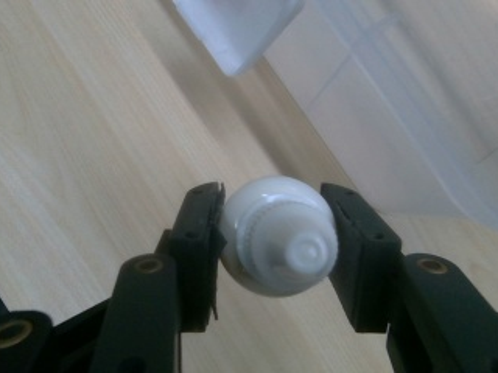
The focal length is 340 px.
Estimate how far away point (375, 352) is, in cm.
21.0
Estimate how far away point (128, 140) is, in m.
0.208
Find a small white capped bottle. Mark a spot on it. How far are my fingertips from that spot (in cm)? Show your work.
Where the fingertips would meet: at (264, 206), depth ≈ 11.2 cm
Small white capped bottle: at (277, 243), depth ≈ 7.5 cm
Ahead = object depth − fingertip depth = 7.5 − 11.2 = -3.7 cm
Right of the fingertips ≈ 0.0 cm
Down from the fingertips ≈ 0.6 cm
Total distance = √(ahead² + right² + down²) = √((-3.7)² + 0.0² + 0.6²) = 3.7 cm
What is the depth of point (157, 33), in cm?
21.2
